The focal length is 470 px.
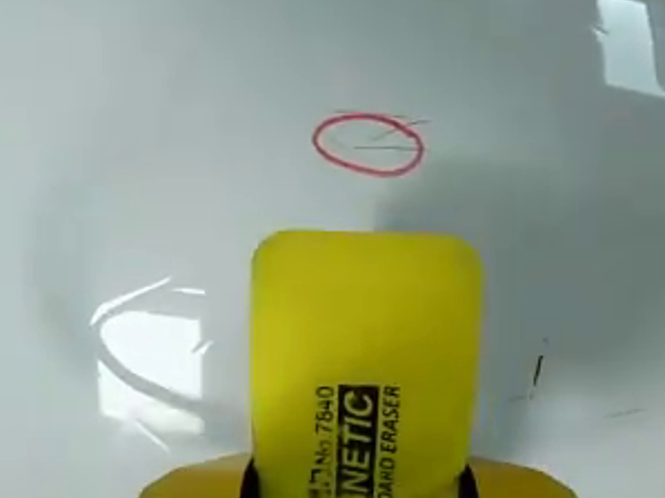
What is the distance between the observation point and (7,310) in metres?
0.179

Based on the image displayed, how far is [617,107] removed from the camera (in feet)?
0.523

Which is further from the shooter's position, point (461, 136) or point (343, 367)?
point (461, 136)

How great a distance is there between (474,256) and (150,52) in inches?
6.25

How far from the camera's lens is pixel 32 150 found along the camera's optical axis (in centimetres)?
17.9

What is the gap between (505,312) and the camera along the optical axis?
163 mm

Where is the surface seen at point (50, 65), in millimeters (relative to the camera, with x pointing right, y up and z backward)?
(-133, 86, -179)

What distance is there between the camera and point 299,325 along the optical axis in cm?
8.8

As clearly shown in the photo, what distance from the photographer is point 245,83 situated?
171 millimetres

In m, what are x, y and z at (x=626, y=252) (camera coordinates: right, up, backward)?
(0.115, -0.001, -0.159)

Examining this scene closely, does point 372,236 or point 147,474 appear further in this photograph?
point 147,474

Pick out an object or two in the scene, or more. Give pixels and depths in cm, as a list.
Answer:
- eraser (365, 361): 8.8 cm

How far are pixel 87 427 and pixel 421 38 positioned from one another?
213 millimetres

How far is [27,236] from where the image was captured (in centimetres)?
17.8

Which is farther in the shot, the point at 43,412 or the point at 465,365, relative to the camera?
the point at 43,412

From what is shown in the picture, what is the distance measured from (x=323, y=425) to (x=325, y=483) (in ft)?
0.042

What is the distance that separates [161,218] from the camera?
0.173 meters

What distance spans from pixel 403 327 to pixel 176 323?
0.369ft
